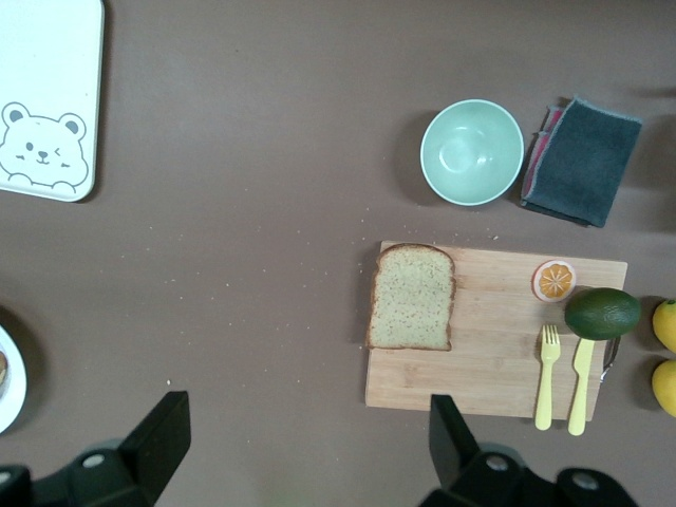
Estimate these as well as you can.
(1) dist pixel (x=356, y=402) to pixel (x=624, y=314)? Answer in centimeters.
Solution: 36.4 cm
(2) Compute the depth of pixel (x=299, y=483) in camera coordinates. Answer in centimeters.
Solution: 62.0 cm
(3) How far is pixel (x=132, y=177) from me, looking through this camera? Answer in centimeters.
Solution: 53.0 cm
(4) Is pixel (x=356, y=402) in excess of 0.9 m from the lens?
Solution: no
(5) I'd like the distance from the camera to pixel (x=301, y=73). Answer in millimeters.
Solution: 503 mm
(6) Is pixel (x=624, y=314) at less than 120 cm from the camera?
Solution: yes
